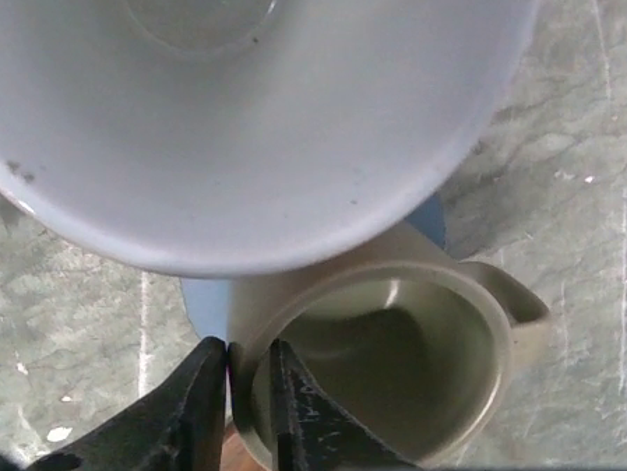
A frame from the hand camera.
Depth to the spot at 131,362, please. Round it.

roughly 19 centimeters

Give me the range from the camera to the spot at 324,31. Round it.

roughly 12 centimeters

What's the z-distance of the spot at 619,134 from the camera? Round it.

roughly 19 centimeters

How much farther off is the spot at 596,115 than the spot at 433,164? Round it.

roughly 11 centimeters

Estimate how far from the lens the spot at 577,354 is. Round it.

roughly 23 centimeters

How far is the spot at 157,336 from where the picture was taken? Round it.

roughly 18 centimeters

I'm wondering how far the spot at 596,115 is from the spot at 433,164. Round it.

roughly 13 centimeters

